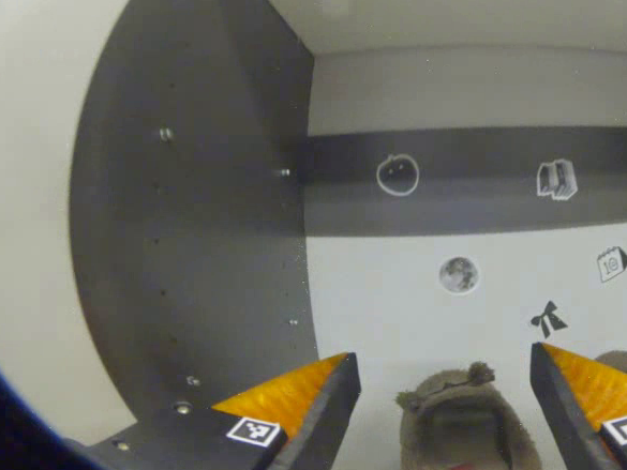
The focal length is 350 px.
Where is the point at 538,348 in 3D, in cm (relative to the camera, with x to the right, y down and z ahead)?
(9.6, 6.5, 12.5)

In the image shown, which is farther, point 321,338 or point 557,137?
point 321,338

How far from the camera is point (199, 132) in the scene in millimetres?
200

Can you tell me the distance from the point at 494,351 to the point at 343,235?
0.219 metres

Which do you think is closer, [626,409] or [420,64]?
[626,409]

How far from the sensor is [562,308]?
28.8cm

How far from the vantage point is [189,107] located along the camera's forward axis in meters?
0.185

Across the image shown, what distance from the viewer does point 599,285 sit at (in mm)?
271

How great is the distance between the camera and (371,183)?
348 mm

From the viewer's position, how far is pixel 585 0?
0.163 meters

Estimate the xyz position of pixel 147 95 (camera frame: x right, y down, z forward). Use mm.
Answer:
(-92, -71, 149)

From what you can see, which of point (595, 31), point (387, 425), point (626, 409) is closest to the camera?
point (626, 409)

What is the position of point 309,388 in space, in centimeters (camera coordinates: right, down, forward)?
(-0.7, 6.9, 12.7)

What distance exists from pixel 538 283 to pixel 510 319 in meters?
0.054

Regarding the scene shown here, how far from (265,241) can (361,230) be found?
0.111 m

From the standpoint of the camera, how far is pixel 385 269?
35.0 cm

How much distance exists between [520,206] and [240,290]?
0.909ft

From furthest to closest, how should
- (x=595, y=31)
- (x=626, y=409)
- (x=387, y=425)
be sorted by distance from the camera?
(x=387, y=425)
(x=595, y=31)
(x=626, y=409)

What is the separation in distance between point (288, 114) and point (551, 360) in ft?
1.040

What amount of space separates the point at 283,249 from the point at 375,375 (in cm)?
19.3

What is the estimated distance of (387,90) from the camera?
1.108ft

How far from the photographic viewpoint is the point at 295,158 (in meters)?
0.346

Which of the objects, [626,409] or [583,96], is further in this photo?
[583,96]
